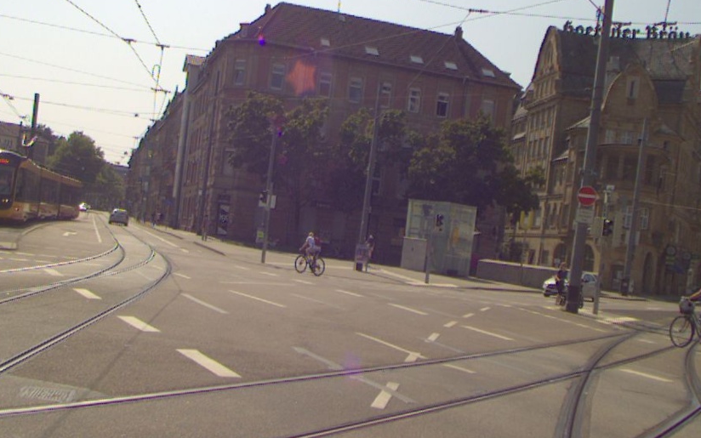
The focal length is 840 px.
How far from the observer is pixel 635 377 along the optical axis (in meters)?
12.8

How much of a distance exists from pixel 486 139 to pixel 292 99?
53.4ft

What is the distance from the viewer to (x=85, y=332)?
978 centimetres

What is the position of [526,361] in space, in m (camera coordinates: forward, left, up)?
(13.00, -2.67, -2.09)

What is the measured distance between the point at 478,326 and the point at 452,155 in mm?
42799

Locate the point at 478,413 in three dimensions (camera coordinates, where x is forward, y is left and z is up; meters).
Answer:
(8.07, -1.21, -1.79)

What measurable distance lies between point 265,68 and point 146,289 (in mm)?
51944

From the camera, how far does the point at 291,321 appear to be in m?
13.4

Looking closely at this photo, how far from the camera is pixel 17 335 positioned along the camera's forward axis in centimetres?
894

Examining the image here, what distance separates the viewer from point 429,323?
1678 cm

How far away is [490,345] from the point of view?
14.6 m

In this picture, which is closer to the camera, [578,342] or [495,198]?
[578,342]

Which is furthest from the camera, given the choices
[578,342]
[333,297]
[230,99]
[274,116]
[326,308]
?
[230,99]

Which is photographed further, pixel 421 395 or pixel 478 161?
pixel 478 161

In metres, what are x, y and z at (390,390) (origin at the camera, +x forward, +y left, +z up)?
(8.60, -0.40, -1.69)

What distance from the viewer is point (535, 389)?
33.4 ft

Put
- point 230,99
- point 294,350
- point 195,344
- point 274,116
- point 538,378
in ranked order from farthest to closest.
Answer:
point 230,99 → point 274,116 → point 538,378 → point 294,350 → point 195,344

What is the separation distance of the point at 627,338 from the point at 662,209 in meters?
63.4

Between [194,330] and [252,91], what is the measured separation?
56687 mm

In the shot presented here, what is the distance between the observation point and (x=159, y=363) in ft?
27.3

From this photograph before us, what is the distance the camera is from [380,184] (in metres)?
70.0

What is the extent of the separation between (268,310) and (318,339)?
3332 mm

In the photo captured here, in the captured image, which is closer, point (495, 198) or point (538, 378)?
point (538, 378)
